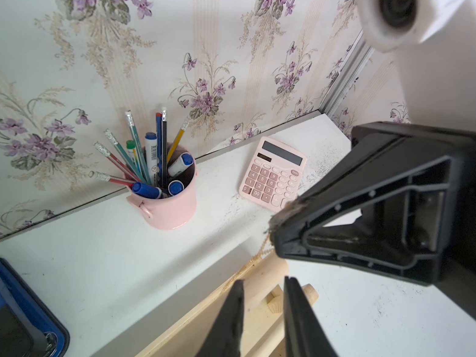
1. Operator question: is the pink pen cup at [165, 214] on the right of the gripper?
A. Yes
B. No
B
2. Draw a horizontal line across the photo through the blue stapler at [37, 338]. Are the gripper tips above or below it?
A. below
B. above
B
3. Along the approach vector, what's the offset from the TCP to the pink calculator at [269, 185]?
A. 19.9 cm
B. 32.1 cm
B
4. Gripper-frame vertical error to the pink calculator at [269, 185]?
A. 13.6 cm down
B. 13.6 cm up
A
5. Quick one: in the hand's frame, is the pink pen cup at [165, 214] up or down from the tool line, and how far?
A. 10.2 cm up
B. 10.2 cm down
B
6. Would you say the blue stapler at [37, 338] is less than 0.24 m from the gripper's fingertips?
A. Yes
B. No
B
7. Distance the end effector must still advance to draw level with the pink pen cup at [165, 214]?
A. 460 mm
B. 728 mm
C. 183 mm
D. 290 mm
C
